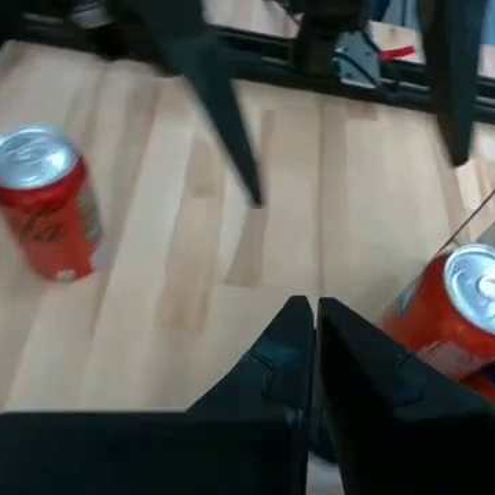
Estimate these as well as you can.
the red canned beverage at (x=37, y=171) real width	59 millimeters.
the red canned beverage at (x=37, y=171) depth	280 millimeters.
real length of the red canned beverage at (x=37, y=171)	122 millimeters.
